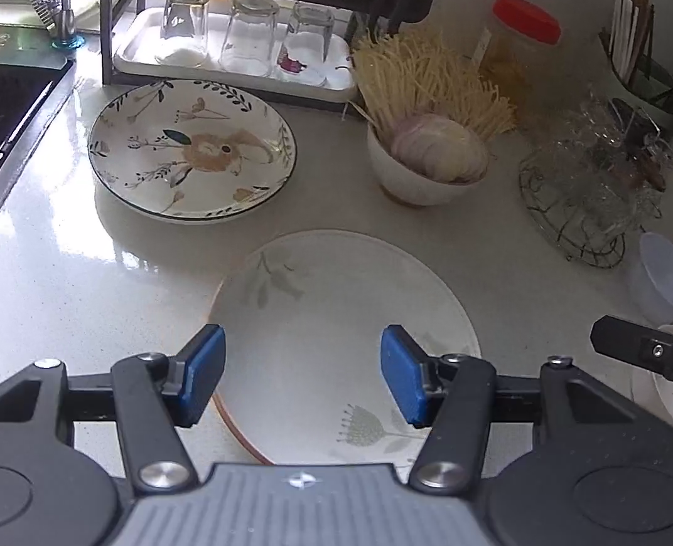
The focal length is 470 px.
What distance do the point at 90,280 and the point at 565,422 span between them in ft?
1.039

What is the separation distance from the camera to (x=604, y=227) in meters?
0.425

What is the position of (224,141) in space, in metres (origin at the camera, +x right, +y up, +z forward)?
(-0.103, 0.121, 0.415)

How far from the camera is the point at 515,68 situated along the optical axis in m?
0.513

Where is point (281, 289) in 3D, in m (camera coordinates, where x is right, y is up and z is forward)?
(-0.038, -0.011, 0.326)

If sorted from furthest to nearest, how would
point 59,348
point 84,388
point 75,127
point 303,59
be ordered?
point 303,59 > point 75,127 > point 59,348 > point 84,388

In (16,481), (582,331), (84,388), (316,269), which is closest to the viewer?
(16,481)

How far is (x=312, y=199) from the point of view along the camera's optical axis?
41.4 centimetres

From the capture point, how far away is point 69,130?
0.378 metres

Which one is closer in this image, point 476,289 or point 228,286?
point 228,286

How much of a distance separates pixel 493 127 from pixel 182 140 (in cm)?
28.9

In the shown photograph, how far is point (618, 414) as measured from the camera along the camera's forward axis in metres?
0.079

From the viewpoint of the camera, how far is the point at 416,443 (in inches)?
11.24

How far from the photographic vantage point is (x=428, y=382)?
0.356ft

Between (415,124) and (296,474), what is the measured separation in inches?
13.29

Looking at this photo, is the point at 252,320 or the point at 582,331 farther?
the point at 582,331

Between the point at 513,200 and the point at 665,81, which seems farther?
the point at 665,81

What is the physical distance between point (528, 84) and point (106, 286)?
530mm

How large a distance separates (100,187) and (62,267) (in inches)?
3.38

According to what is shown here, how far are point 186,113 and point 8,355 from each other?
281 mm

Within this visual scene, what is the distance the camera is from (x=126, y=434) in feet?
0.232

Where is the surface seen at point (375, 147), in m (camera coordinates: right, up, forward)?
(0.034, 0.105, 0.387)

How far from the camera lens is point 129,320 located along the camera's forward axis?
30.1 cm
